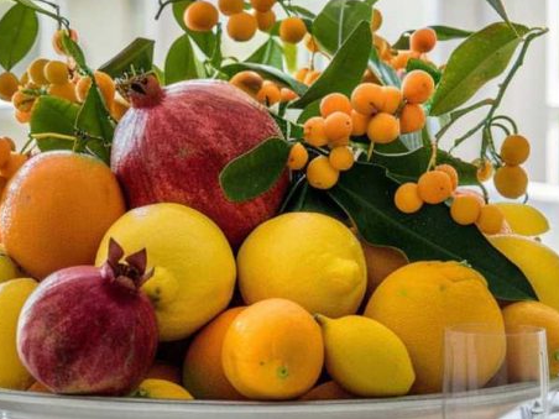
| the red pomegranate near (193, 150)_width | 12 centimetres. |
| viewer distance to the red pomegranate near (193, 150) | 155 centimetres. |
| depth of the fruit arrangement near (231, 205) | 155 centimetres. |
